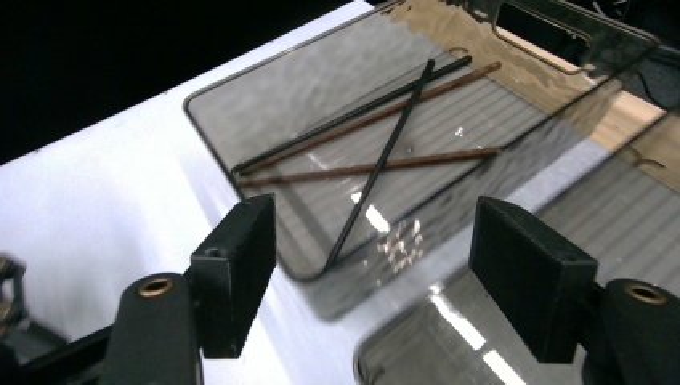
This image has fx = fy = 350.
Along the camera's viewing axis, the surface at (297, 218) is 25.4 cm out.
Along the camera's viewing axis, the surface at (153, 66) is 43.4 cm out.
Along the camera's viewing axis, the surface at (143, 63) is 42.4 cm out.
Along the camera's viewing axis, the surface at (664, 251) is 21.2 cm out.
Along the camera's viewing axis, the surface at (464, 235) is 23.3 cm out.
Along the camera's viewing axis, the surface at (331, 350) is 20.2 cm out.
